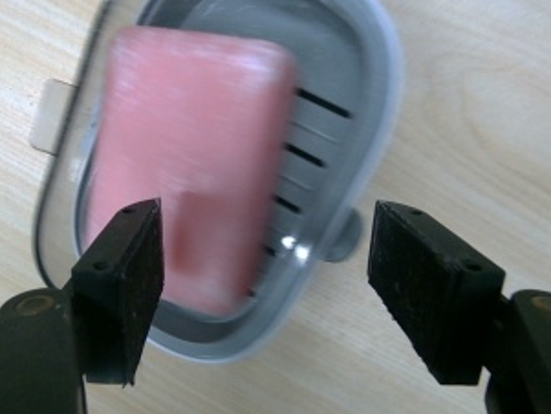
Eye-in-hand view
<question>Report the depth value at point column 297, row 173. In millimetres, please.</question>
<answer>166 mm.</answer>
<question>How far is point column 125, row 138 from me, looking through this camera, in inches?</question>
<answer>5.5 in.</answer>
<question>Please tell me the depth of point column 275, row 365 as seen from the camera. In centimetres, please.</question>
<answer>19.4 cm.</answer>
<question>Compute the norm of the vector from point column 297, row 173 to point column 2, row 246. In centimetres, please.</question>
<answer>15.0 cm.</answer>
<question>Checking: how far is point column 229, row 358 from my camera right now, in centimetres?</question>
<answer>19.3 cm.</answer>
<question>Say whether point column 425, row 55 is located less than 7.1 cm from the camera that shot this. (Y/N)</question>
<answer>N.</answer>
